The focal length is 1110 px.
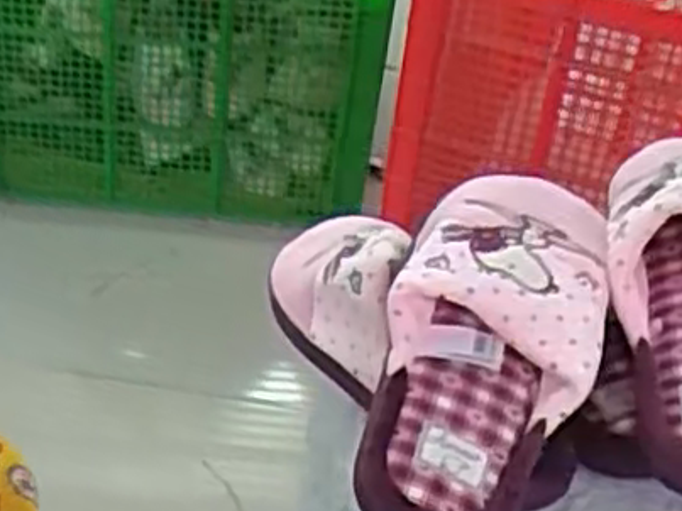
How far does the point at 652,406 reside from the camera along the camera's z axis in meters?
0.561

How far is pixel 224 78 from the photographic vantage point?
158.6cm

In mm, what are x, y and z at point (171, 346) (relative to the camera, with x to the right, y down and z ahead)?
(-220, 118, 1436)

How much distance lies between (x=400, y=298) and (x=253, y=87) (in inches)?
43.44

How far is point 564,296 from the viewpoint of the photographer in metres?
0.556

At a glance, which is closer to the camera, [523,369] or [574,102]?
[523,369]

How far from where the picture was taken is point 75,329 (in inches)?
58.91

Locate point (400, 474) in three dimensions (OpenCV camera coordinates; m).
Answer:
(0.026, 0.098, 0.501)

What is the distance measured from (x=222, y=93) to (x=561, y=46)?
503mm

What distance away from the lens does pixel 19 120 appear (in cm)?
162.2

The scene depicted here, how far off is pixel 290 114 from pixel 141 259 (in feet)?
1.017

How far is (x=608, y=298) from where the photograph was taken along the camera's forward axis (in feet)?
1.893

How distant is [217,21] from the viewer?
1.541 meters

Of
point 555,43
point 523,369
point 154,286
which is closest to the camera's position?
point 523,369

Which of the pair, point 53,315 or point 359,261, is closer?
point 359,261

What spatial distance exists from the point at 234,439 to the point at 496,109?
0.530 metres

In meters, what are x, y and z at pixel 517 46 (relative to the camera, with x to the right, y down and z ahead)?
(0.205, -0.245, 1.346)

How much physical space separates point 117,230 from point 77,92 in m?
0.210

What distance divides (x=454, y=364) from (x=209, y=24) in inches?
42.67

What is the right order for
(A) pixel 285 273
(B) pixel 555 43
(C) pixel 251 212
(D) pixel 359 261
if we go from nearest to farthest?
(D) pixel 359 261, (A) pixel 285 273, (B) pixel 555 43, (C) pixel 251 212

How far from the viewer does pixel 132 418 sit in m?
1.401

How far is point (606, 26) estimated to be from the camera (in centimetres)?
126.7

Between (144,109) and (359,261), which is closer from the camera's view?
(359,261)
